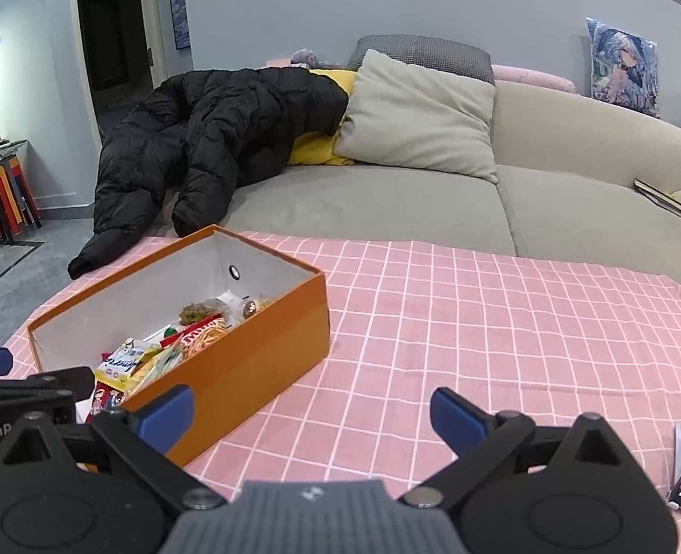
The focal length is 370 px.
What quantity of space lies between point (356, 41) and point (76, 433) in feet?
5.038

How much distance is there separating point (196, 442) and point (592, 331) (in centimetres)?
53.0

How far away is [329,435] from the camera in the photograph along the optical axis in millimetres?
353

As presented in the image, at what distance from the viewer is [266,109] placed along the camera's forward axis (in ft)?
2.781

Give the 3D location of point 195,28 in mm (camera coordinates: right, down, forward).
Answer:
(-630, -1142, 1348)

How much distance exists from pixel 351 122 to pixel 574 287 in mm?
712

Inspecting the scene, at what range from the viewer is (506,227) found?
75.3 cm

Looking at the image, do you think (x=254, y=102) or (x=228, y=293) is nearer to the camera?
(x=228, y=293)

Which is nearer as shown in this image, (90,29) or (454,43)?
(454,43)

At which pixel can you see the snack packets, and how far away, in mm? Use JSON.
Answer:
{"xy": [167, 349], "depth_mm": 361}

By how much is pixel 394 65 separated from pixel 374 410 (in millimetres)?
1054

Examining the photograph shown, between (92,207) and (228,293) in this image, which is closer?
(228,293)

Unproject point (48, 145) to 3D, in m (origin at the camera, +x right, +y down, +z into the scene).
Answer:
(-1.891, -0.913, 1.813)

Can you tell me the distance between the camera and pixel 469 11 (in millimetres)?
1086

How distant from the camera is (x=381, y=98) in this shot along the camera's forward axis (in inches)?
39.14

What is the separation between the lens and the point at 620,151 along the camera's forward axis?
1.003m

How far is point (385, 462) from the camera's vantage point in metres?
0.325

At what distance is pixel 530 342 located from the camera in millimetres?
447
